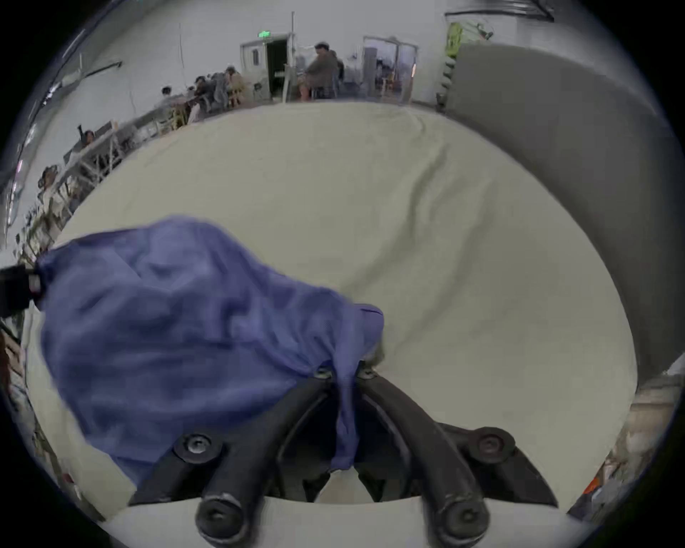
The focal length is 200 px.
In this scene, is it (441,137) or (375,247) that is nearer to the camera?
(375,247)

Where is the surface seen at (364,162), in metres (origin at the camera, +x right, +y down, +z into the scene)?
(0.037, -0.191, 0.312)

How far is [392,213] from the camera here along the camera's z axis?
0.229m

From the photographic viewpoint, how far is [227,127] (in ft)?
1.624

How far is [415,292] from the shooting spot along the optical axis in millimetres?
175

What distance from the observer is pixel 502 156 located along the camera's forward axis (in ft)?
1.726

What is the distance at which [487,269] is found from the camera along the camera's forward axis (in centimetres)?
19.1

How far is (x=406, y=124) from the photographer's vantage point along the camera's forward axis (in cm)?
55.1

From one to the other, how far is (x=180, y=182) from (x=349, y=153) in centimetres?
32.7

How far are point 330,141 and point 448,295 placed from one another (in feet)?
1.237

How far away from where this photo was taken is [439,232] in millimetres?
217

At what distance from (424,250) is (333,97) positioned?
15.289ft

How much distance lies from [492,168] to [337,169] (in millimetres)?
451

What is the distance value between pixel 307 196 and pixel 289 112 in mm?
639

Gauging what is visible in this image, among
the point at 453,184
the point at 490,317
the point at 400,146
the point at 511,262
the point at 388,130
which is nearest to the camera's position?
the point at 490,317

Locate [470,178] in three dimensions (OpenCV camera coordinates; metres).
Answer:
(0.257, -0.191, 0.326)

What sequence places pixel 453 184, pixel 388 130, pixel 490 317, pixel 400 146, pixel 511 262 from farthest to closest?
pixel 388 130 > pixel 400 146 > pixel 453 184 > pixel 511 262 > pixel 490 317

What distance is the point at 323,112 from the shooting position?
1.941 ft

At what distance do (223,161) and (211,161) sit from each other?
0.042 metres

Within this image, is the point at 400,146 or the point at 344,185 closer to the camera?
the point at 344,185

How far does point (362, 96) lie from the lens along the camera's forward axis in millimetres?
4020

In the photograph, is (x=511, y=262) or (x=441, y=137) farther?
(x=441, y=137)

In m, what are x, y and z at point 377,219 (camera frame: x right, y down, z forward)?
(0.040, -0.061, 0.221)
